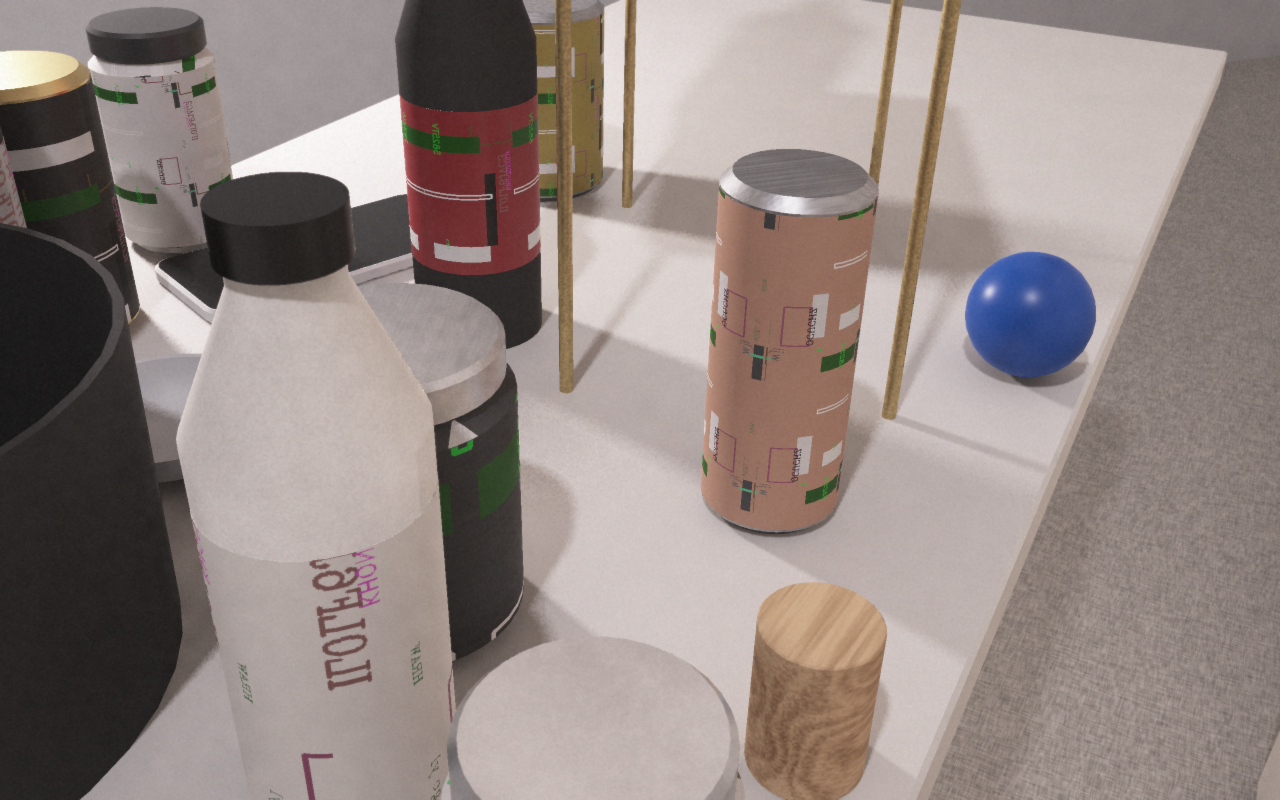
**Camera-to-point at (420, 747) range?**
Approx. 12.3 in

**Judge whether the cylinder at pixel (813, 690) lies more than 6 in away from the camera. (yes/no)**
Yes

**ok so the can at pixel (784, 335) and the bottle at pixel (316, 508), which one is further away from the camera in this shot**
The can

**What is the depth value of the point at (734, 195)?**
Approx. 15.6 in

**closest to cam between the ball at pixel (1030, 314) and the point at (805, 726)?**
The point at (805, 726)

